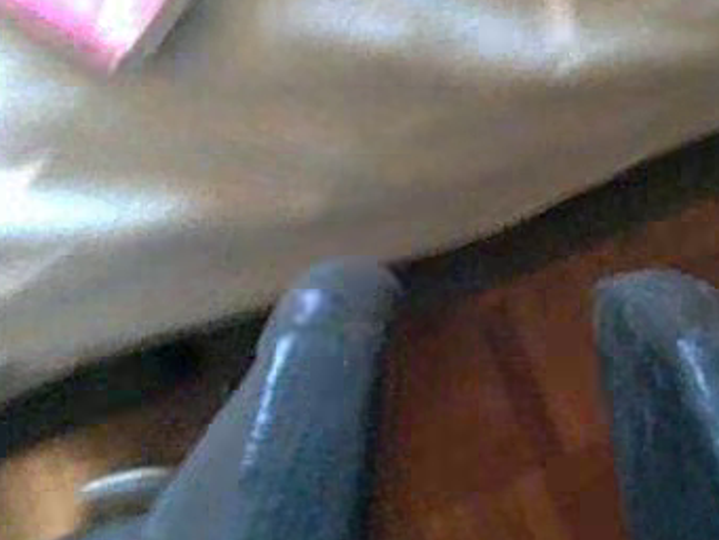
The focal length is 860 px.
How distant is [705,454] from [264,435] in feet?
0.112

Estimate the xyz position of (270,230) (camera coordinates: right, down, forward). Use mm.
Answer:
(-29, -12, 282)

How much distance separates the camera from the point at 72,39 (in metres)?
0.234

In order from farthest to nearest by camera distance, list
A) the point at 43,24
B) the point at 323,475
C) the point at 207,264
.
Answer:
the point at 207,264
the point at 43,24
the point at 323,475

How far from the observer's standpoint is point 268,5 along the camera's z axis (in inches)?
9.39

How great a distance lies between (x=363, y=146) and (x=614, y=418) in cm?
18.5

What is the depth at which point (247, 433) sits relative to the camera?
0.066m

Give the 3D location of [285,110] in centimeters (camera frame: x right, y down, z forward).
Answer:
(-2.2, -4.7, 25.3)

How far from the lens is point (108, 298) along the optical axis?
28.1cm

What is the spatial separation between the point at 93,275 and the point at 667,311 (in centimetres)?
22.3

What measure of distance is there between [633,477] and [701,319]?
2.1cm

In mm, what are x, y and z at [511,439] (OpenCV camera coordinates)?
(130, 147, 716)

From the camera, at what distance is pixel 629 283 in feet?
0.290

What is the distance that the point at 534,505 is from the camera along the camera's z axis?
722 mm

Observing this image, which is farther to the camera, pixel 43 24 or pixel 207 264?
pixel 207 264

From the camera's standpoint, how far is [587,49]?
0.858 ft

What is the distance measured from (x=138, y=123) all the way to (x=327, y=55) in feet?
0.187

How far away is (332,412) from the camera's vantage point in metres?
0.067

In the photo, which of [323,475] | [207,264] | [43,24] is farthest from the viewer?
[207,264]

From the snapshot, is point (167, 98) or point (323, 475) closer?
point (323, 475)

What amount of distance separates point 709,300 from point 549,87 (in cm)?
20.3

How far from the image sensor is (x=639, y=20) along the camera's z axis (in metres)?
0.260

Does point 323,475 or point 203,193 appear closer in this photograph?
point 323,475
